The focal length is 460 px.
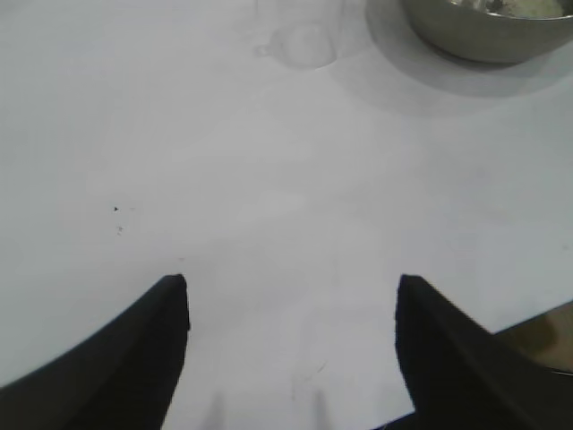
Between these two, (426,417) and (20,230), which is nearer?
(426,417)

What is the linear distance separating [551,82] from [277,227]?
11.00 inches

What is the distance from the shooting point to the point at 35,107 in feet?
1.428

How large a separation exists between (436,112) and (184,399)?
0.306m

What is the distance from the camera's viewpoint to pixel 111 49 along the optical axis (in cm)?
46.5

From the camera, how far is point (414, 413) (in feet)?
0.976

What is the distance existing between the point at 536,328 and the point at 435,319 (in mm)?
263

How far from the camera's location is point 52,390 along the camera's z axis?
2.77 inches

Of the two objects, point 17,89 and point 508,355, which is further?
point 17,89

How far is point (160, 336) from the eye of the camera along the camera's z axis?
0.329ft

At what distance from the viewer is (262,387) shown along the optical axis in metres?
0.311

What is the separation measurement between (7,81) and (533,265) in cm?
49.3

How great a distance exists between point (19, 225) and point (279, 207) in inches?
8.35

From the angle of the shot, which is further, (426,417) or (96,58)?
(96,58)

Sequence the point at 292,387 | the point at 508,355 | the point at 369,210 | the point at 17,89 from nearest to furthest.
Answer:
the point at 508,355 < the point at 292,387 < the point at 369,210 < the point at 17,89

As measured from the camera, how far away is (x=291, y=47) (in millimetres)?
454

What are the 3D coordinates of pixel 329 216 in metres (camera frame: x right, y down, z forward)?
(0.030, 0.011, 0.366)

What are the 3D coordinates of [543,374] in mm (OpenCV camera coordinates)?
(42, 29, 78)

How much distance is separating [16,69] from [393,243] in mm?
399

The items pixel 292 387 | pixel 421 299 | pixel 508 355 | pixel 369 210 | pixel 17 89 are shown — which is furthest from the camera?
pixel 17 89

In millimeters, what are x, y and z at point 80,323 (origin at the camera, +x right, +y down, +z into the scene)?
(-154, 88, 337)

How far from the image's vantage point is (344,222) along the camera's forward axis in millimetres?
363

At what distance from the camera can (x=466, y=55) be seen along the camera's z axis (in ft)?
1.327
